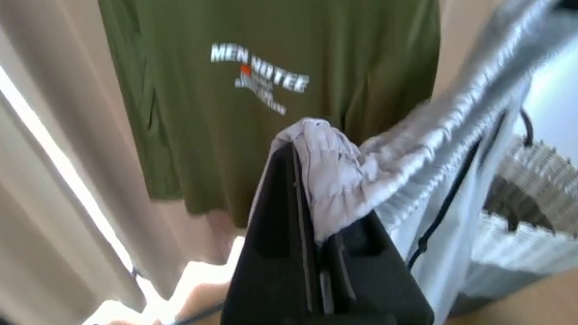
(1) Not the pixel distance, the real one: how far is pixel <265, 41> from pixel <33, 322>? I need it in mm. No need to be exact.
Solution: 894
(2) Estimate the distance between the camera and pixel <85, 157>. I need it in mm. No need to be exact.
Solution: 601
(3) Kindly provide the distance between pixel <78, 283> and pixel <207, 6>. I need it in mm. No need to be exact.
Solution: 825
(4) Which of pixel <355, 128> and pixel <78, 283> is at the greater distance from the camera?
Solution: pixel <78, 283>
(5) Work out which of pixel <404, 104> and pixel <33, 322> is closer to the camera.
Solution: pixel <404, 104>
